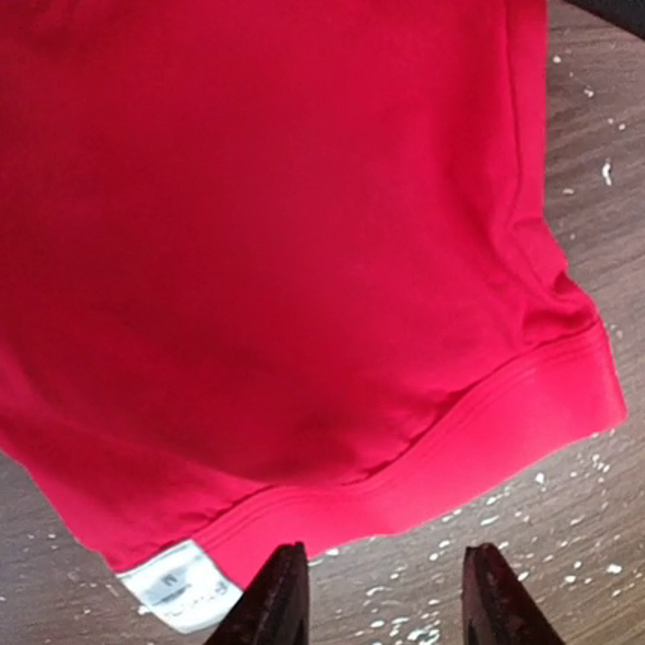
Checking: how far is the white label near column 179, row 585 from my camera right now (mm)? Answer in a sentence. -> The range from the camera to the white label near column 179, row 585 is 140mm.
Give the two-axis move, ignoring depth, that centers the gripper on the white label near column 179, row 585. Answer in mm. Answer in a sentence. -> You point straight at the white label near column 179, row 585 after moving 67mm left and 55mm down.
